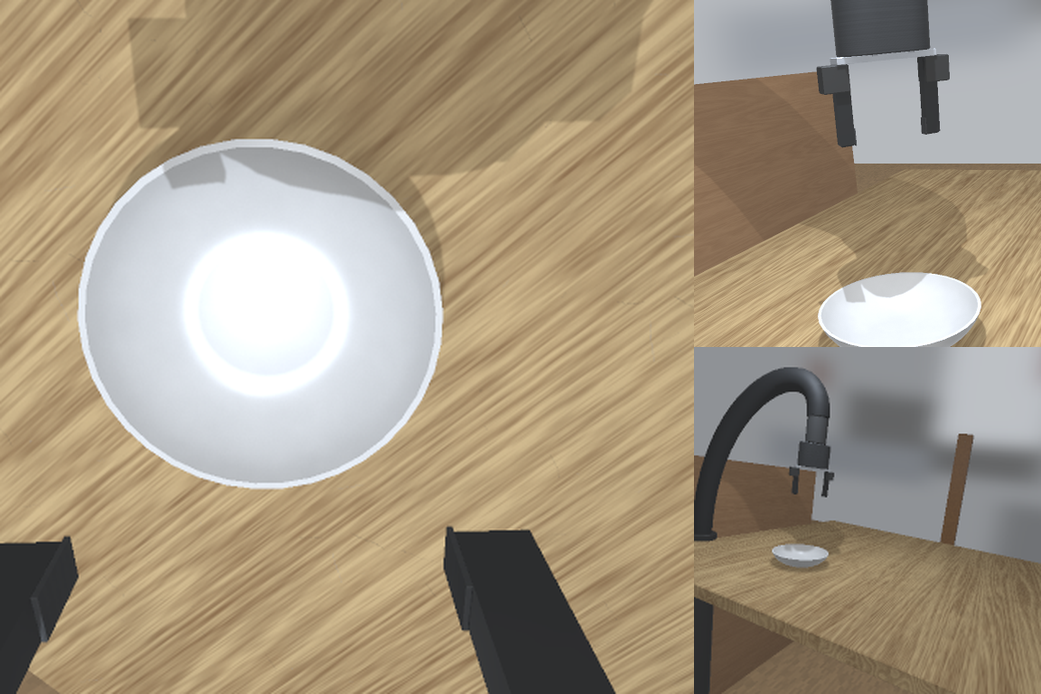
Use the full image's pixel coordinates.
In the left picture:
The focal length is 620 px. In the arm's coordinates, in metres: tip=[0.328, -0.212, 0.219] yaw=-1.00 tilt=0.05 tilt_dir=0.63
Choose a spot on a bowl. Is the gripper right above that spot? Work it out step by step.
Bowl: pixel (260, 313)
Spot straight below the gripper: (288, 298)
Error right in the picture ≈ -0.014 m
Error up in the picture ≈ -0.007 m
Picture right, in the arm's axes = (cos(yaw), sin(yaw)) = (cos(-1.00), sin(-1.00)) = (0.540, -0.841)
Picture up, in the arm's axes = (-sin(yaw), cos(yaw)) = (0.841, 0.540)
Move = error right × picture right + error up × picture up = -0.014 × (0.540, -0.841) + (-0.007) × (0.841, 0.540) = (-0.013, 0.008) m
Goal = tip + move = (0.328, -0.212) + (-0.013, 0.008) = (0.315, -0.204) m
Distance to move = √((-0.013)² + 0.008²) = 0.015 m
Lined up (within 0.02 m)? 0.015 < 0.02, so yes
